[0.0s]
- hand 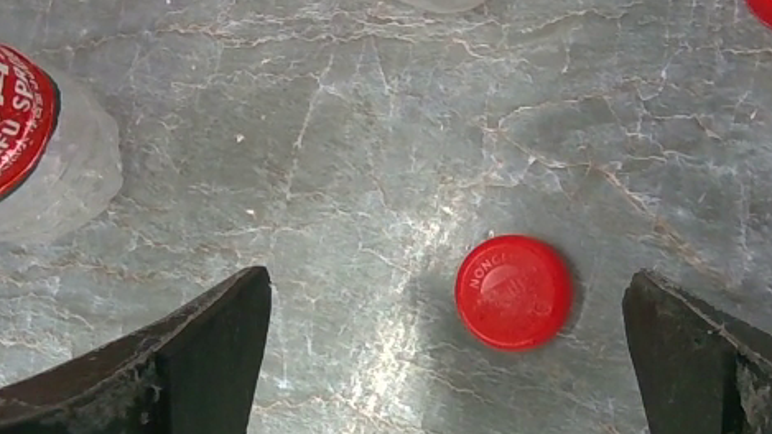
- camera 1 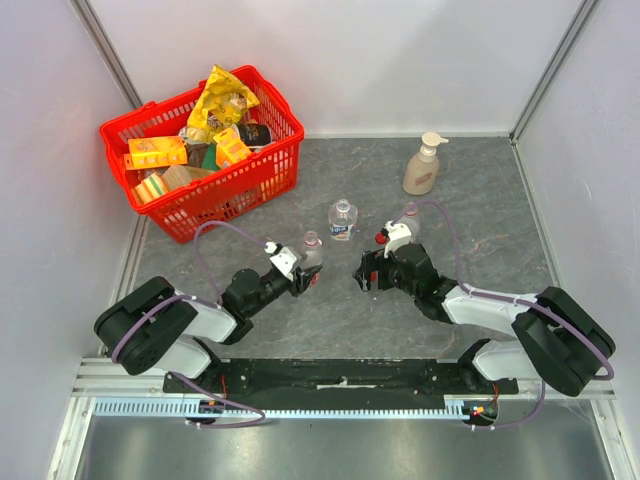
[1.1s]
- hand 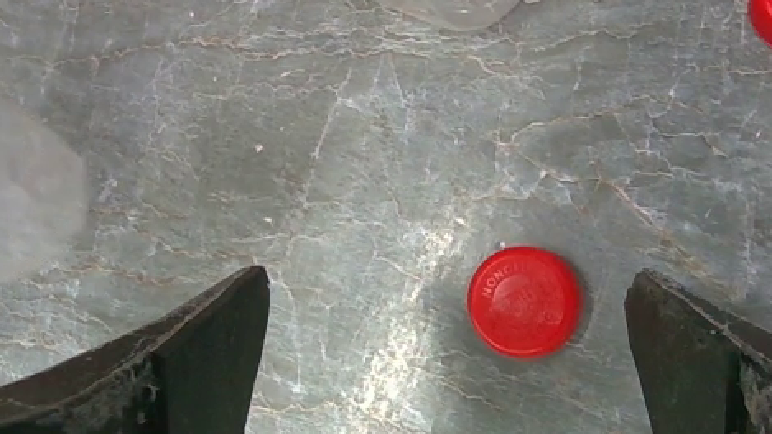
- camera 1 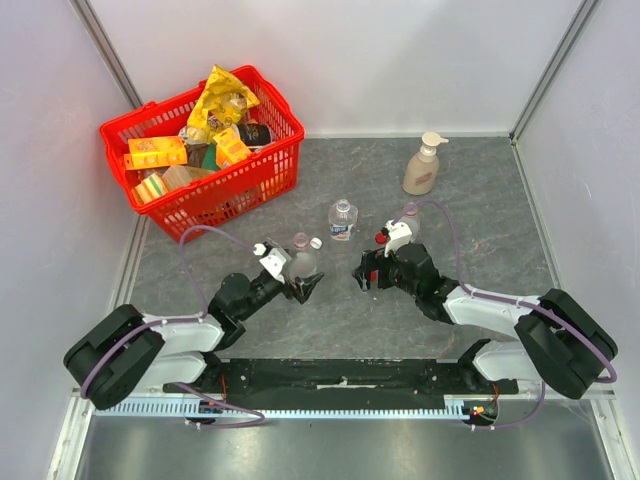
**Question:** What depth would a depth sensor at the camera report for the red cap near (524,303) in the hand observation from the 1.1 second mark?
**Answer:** Around 18cm.

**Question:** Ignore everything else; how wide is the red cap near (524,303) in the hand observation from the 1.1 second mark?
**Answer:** Around 3cm.

